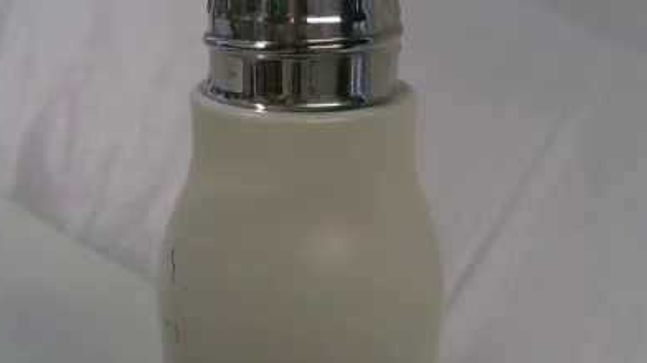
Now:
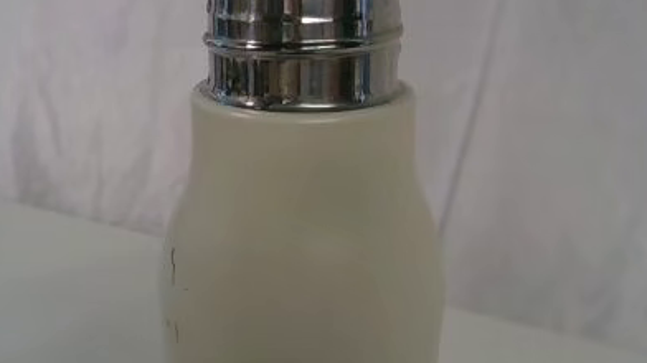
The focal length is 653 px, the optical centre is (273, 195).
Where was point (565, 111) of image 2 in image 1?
[564, 278]
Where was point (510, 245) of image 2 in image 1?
out of view
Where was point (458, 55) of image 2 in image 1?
[480, 196]
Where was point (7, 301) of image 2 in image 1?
out of view
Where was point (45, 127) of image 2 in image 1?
[61, 135]
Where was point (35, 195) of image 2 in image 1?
[30, 195]
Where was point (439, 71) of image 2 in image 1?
[459, 205]
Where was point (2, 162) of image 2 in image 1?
[7, 154]
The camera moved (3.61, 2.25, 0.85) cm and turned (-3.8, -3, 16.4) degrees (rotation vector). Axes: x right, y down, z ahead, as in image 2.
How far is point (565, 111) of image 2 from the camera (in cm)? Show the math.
Same point in image 1: (564, 278)
Lens distortion: small
With the camera's turn undone = (564, 278) rotated by (3.8, 3, -16.4) degrees = (611, 144)
Parallax in x = 611 − 565 = 46 px
Pixels from centre = 611 − 273 = 338 px
Depth = (focal length × move right − pixels from centre × move ahead) ÷ parallax = (653 × 3.61 − 338 × 0.85) ÷ 46 = (2357.33 − 287.3) ÷ 46 = 2070.03 ÷ 46 = 45.0 cm
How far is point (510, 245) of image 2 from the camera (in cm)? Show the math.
Same point in image 1: out of view, so can't triangulate
Estimated depth ≈ 48.4 cm
